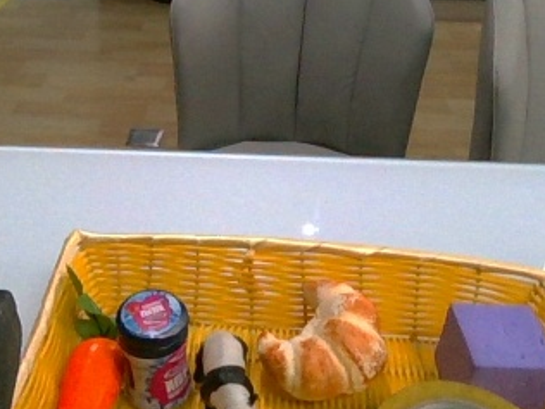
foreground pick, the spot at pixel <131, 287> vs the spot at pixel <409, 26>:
the spot at pixel <131, 287>
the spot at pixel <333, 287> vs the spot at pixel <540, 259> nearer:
the spot at pixel <333, 287>
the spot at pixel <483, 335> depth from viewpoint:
48.3 cm
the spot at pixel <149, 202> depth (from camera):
73.5 cm
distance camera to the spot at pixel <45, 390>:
44.6 cm
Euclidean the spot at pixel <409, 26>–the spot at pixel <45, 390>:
79.5 cm
